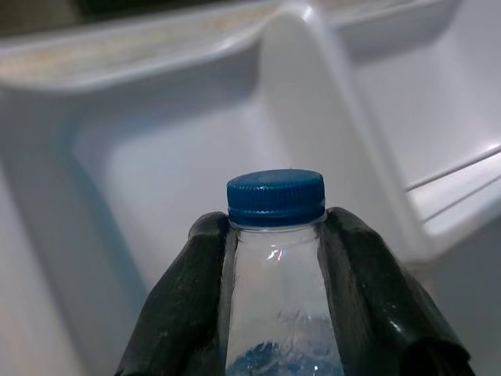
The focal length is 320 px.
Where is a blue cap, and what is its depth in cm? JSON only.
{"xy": [275, 198], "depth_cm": 8.3}
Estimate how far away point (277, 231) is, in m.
0.086
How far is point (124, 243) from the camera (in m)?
0.148
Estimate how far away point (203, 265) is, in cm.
7.0
